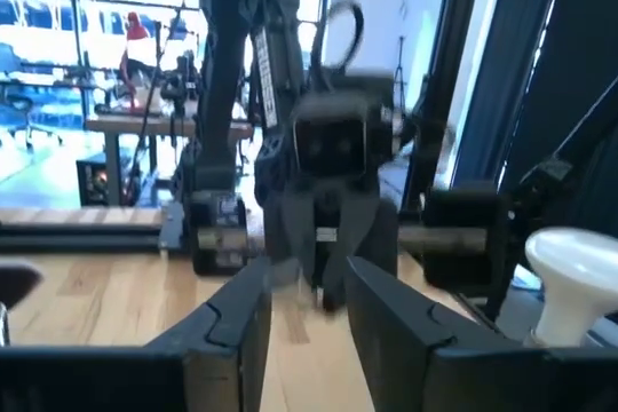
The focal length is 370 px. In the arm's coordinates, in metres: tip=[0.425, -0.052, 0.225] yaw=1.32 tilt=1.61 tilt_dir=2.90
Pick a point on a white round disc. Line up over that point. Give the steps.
White round disc: at (584, 269)
Where the gripper would land: below the image
Gap right in the image: about 0.225 m
Gap up in the image: about 0.157 m
Image right, in the arm's axes = (cos(yaw), sin(yaw)) = (cos(1.32), sin(1.32)) = (0.248, 0.969)
Image up, in the arm's axes = (-sin(yaw), cos(yaw)) = (-0.969, 0.248)
Move = gap right * image right + gap up * image up = 0.225 * (0.248, 0.969) + 0.157 * (-0.969, 0.248) = (-0.096, 0.257) m
New position = tip + move = (0.425, -0.052) + (-0.096, 0.257) = (0.329, 0.205) m
Length of the move = sqrt((-0.096)^2 + 0.257^2) = 0.274 m
Lined up to begin with (within 0.02 m)? 0.274 >= 0.02, so no
